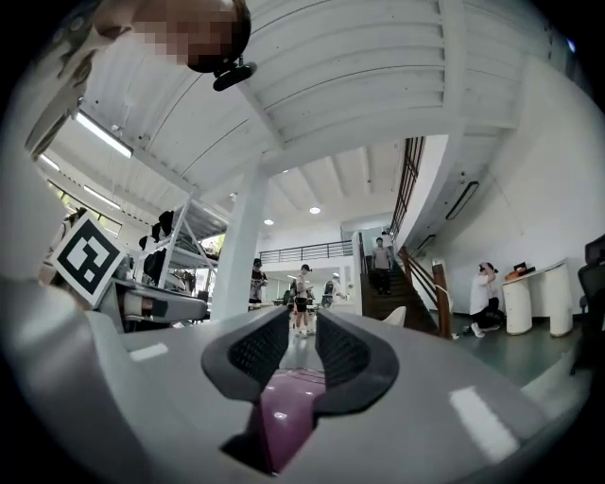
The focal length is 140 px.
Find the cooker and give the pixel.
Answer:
(285, 411)

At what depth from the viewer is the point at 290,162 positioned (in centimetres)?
155.5

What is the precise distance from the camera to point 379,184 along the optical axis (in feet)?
18.529

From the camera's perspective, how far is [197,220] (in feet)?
4.321

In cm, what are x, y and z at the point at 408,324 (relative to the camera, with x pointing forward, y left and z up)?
(221.6, -203.8, -173.7)

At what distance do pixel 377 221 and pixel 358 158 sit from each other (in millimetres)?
3061

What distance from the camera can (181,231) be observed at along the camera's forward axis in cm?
130.2

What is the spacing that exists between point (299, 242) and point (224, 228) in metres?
5.700

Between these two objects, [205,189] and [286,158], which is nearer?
[286,158]

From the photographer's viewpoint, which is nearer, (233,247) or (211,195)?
(233,247)

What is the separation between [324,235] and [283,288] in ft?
11.390

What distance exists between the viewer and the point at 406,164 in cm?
264.6

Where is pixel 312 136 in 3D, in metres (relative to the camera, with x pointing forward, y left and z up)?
(1.402, -0.062, 1.144)

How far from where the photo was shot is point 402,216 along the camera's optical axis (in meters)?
3.835

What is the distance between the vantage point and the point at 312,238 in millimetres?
6978

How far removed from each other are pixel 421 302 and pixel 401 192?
2924mm

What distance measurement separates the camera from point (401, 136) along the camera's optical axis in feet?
3.742

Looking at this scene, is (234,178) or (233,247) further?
(234,178)
